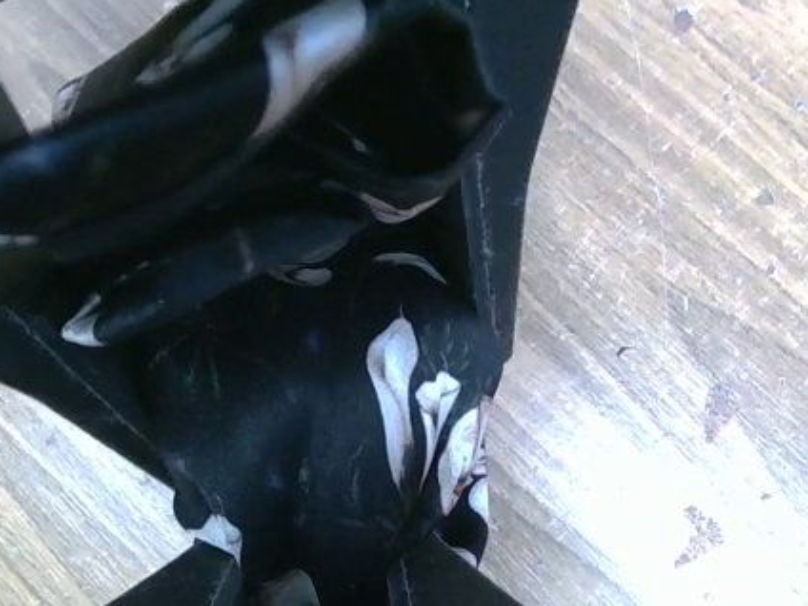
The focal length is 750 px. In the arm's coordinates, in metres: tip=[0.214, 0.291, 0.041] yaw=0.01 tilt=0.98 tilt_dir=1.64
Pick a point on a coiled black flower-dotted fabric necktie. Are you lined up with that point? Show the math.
Coiled black flower-dotted fabric necktie: at (300, 416)
Where the gripper would land if it went straight down: (329, 497)
Error right in the image ~ 0.004 m
Error up in the image ~ 0.012 m
Image right, in the arm's axes = (cos(yaw), sin(yaw)) = (cos(0.01), sin(0.01)) = (1.000, 0.010)
Image up, in the arm's axes = (-sin(yaw), cos(yaw)) = (-0.010, 1.000)
Move = error right * image right + error up * image up = 0.004 * (1.000, 0.010) + 0.012 * (-0.010, 1.000) = (0.004, 0.012) m
Target = tip + move = (0.214, 0.291) + (0.004, 0.012) = (0.218, 0.303) m
Length of the move = sqrt(0.004**2 + 0.012**2) = 0.013 m
Lined up (within 0.02 m)? 0.013 < 0.02, so yes
